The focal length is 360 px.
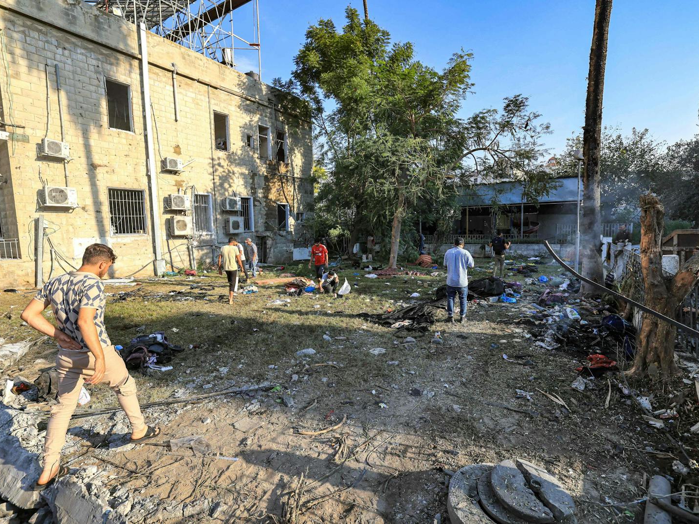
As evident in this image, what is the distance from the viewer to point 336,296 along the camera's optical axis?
29.7ft

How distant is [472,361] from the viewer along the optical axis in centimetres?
503

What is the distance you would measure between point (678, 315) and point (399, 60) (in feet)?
47.6

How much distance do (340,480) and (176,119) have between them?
13.9 metres

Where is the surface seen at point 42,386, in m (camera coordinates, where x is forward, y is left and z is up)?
(4.00, 3.33, -1.35)

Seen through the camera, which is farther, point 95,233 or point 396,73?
point 396,73

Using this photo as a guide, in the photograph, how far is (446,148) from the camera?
48.4 feet

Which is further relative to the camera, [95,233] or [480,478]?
[95,233]

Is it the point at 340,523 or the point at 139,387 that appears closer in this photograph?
the point at 340,523

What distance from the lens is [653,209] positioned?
3.96 m

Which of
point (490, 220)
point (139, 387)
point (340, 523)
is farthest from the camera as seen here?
point (490, 220)

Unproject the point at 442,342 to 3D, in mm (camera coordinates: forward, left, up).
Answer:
(5792, -1502, -1296)

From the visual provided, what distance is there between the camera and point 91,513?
232 cm

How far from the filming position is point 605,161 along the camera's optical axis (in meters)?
25.3

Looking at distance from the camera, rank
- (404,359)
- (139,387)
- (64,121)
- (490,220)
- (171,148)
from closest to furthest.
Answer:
(139,387) → (404,359) → (64,121) → (171,148) → (490,220)

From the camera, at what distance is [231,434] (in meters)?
3.34

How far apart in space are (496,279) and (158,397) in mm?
7862

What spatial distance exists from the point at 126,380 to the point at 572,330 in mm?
6214

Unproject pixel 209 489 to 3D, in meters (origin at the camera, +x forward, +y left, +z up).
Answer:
(2.63, 1.01, -1.64)

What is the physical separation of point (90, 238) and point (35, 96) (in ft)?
13.0

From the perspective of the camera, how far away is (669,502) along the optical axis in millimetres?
2368

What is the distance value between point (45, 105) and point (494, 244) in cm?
1336

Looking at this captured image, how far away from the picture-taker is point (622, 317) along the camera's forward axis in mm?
6077
